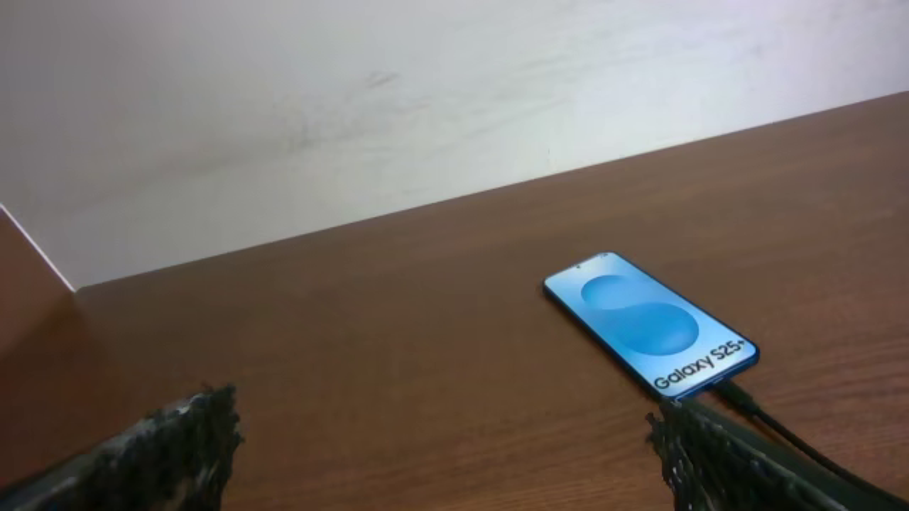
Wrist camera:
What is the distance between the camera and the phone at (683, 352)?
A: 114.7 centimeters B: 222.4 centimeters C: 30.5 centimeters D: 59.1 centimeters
C
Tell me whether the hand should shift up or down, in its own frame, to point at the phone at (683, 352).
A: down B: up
A
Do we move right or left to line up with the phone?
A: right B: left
A
